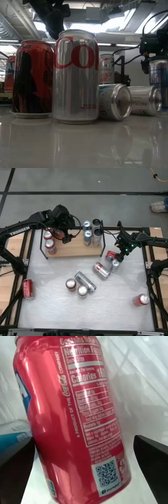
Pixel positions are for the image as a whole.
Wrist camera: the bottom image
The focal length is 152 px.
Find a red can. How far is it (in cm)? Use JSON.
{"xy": [71, 416], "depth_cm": 8.7}
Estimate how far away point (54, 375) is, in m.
0.085
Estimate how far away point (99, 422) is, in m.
0.091
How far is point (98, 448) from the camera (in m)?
0.090
